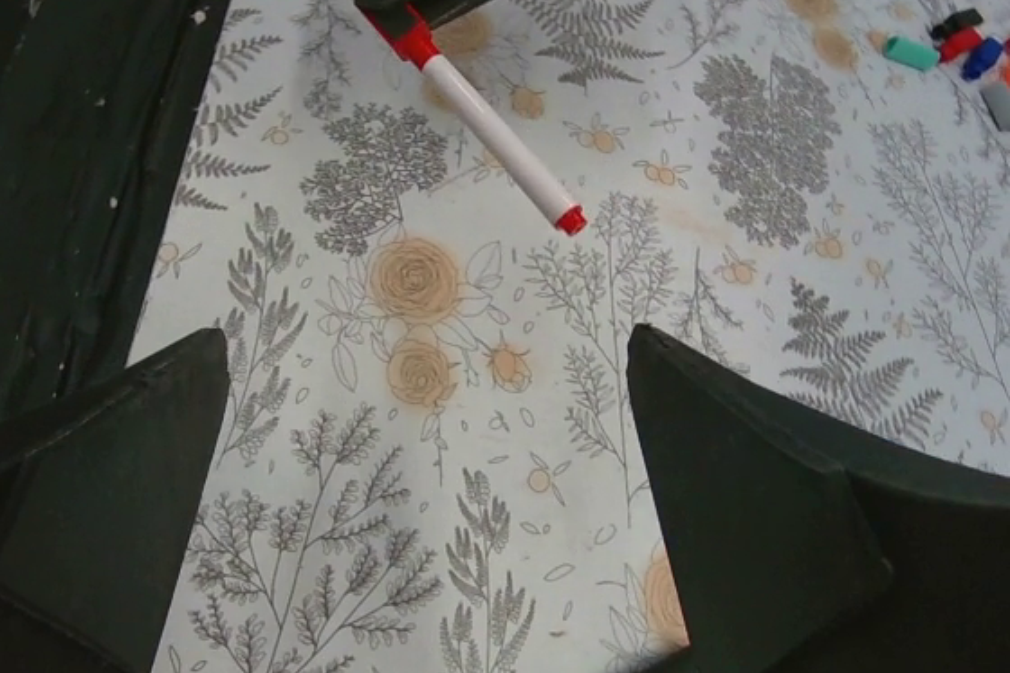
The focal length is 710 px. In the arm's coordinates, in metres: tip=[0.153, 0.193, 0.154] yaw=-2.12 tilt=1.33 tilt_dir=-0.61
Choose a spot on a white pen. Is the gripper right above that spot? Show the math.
White pen: at (415, 44)
Spot straight below the gripper: (348, 459)
Gap right in the image ≈ 0.002 m
Gap up in the image ≈ 0.111 m
Image right, in the arm's axes = (cos(yaw), sin(yaw)) = (cos(-2.12), sin(-2.12)) = (-0.522, -0.853)
Image up, in the arm's axes = (-sin(yaw), cos(yaw)) = (0.853, -0.522)
Move = gap right × image right + gap up × image up = 0.002 × (-0.522, -0.853) + 0.111 × (0.853, -0.522) = (0.094, -0.060) m
Target = tip + move = (0.153, 0.193) + (0.094, -0.060) = (0.247, 0.133) m
Distance to move = √(0.094² + (-0.060)²) = 0.112 m
Lined up (within 0.02 m)? 0.112 ≥ 0.02, so no
